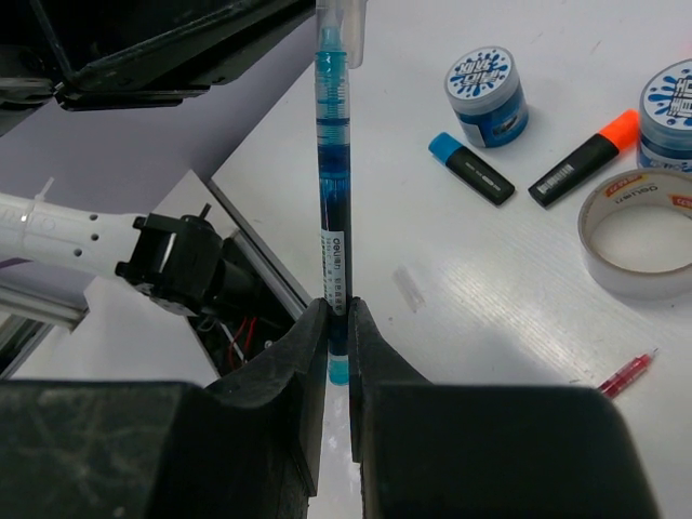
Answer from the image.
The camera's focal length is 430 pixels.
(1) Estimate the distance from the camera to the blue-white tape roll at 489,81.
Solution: Approx. 37.1 centimeters.
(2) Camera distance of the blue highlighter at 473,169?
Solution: Approx. 40.7 centimeters.
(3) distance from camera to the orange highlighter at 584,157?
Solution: Approx. 35.7 centimeters.
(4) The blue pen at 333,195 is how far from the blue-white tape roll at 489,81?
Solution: Approx. 30.5 centimeters.
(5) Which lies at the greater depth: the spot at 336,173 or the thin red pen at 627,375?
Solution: The thin red pen at 627,375.
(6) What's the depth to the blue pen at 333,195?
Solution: Approx. 12.8 centimeters.
